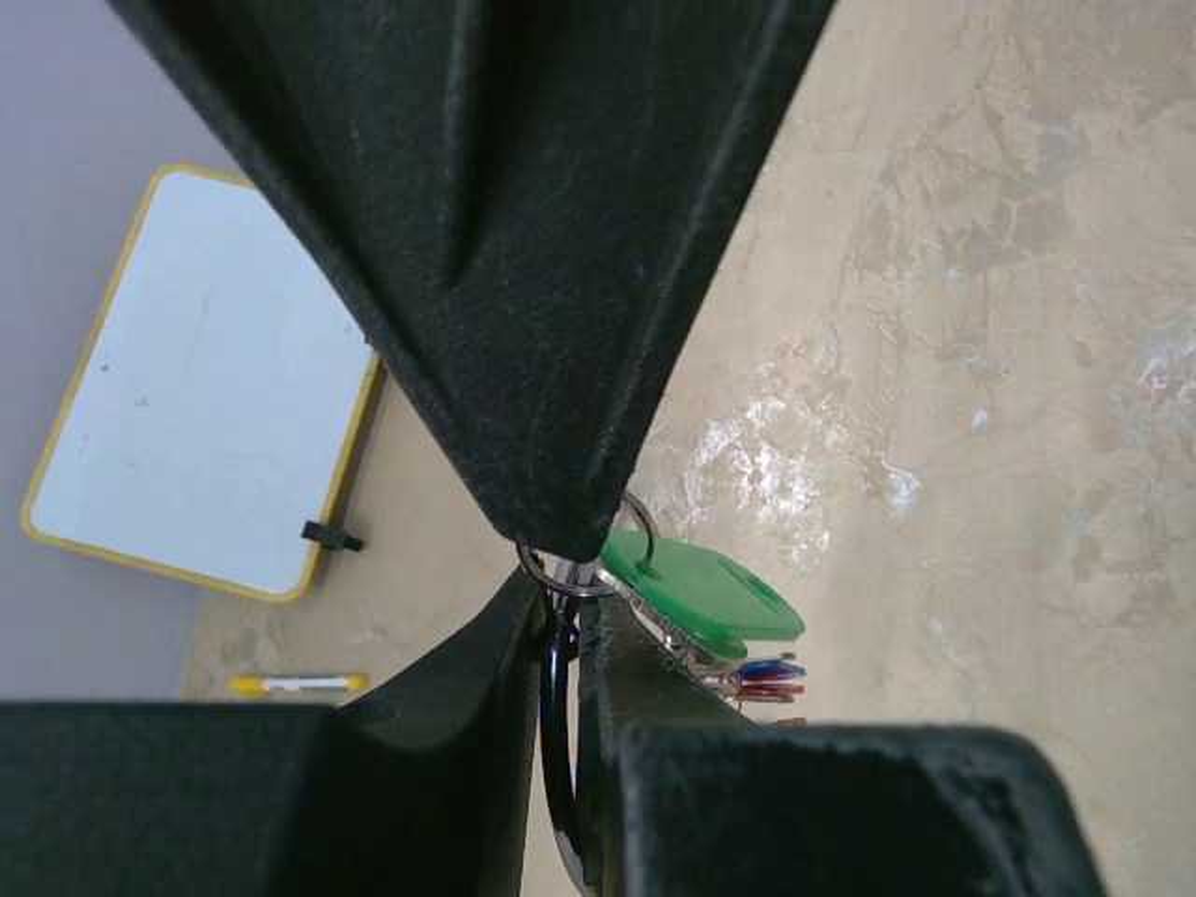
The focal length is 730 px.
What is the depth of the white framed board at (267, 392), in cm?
54.4
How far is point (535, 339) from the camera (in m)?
0.07
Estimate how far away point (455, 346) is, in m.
0.07
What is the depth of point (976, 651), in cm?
30.8
